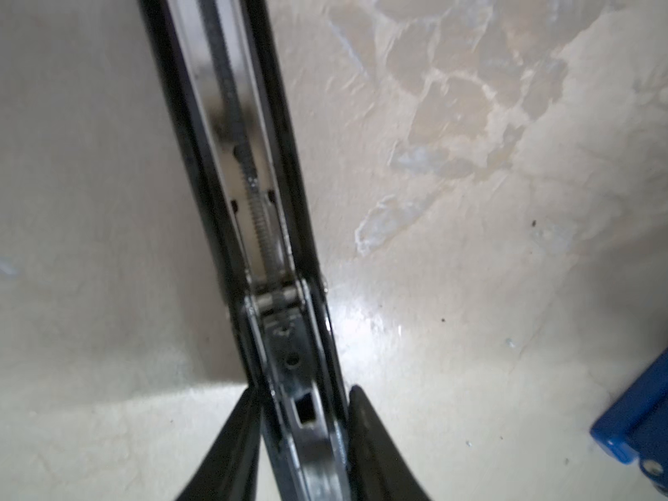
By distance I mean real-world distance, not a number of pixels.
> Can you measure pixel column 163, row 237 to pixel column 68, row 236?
2.5 cm.
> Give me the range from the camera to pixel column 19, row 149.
6.3 cm.
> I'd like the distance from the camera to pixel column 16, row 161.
6.4 cm.
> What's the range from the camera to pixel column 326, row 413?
8.9 cm.
